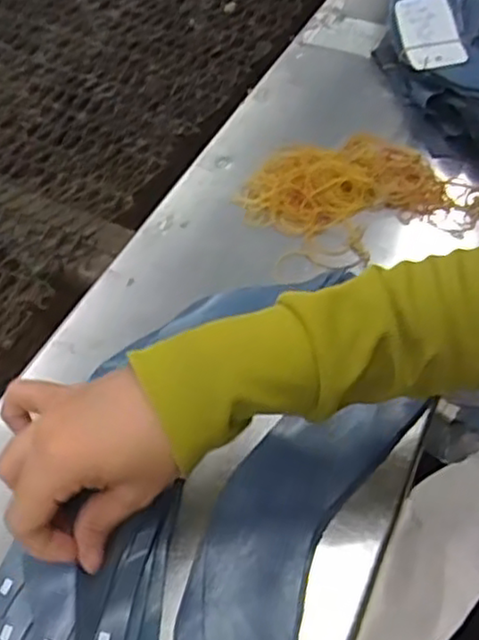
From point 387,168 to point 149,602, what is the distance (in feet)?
1.35

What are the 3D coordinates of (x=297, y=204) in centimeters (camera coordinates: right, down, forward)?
(4.8, -9.5, 58.6)

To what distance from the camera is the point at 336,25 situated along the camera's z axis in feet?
2.62

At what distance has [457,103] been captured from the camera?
0.65m

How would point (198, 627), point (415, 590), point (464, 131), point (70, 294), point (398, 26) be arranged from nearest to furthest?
point (198, 627) → point (415, 590) → point (70, 294) → point (464, 131) → point (398, 26)

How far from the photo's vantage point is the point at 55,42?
0.82 metres

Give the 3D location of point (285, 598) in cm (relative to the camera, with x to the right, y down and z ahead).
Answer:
(2.6, 15.5, 38.4)

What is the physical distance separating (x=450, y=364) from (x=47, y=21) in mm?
697

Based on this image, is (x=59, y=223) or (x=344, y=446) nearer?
(x=344, y=446)

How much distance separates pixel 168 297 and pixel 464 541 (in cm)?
26.9

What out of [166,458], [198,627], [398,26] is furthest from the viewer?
[398,26]

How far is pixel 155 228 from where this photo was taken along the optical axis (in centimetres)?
58.0

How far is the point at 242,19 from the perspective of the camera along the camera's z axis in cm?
86.8

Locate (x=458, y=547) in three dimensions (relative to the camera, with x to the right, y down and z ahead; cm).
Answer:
(14.2, 14.8, 45.1)

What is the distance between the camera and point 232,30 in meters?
0.85

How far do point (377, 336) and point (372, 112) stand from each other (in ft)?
1.38

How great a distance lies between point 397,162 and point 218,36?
1.101 ft

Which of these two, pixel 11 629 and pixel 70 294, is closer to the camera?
pixel 11 629

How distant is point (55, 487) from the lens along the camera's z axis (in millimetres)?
313

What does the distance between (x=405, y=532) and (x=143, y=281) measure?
26.2 cm

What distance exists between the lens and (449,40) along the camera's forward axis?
0.70 m

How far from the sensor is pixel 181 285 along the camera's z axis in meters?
0.54

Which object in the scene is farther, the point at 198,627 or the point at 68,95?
the point at 68,95
